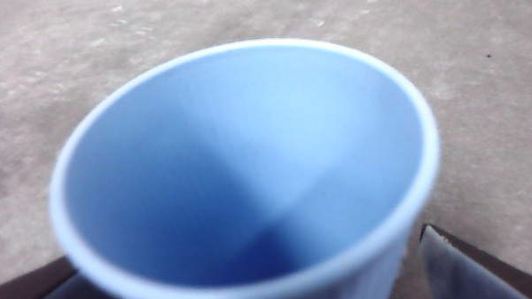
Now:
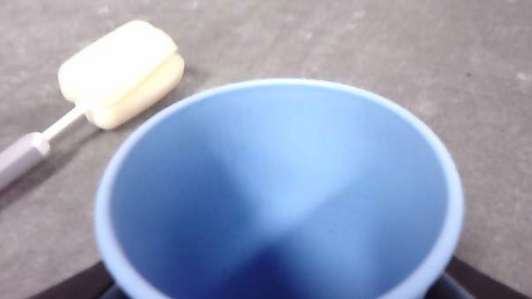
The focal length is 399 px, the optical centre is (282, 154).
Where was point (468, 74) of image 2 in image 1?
[488, 55]
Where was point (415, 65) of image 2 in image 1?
[431, 48]
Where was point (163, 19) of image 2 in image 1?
[175, 14]
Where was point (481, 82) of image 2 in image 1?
[503, 63]
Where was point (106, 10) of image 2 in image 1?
[120, 8]
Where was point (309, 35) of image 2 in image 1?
[321, 22]
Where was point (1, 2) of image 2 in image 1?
[21, 6]
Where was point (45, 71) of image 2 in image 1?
[60, 70]
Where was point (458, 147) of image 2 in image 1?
[476, 132]
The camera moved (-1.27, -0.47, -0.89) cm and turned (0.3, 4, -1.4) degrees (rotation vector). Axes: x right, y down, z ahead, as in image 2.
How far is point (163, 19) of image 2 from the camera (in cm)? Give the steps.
Match in image 1: (175, 14)
Lens distortion: small
With the camera's turn undone = (175, 14) rotated by (-0.3, -4, 1.4) degrees = (148, 10)
Disparity in x = 148 - 163 = -15 px
Pixels from centre = 148 - 282 = -134 px
Depth = (focal length × move right - pixels from centre × move ahead) / disparity = (399 × (-1.27) - (-134) × (-0.89)) / (-15) = (-506.73 - 119.26) / (-15) = -625.99 / (-15) = 41.7 cm
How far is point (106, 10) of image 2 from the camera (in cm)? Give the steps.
Match in image 1: (120, 8)
Lens distortion: small
With the camera's turn undone = (120, 8) rotated by (-0.3, -4, 1.4) degrees = (91, 1)
Disparity in x = 91 - 106 = -15 px
Pixels from centre = 91 - 282 = -191 px
Depth = (focal length × move right - pixels from centre × move ahead) / disparity = (399 × (-1.27) - (-191) × (-0.89)) / (-15) = (-506.73 - 169.99) / (-15) = -676.72 / (-15) = 45.1 cm
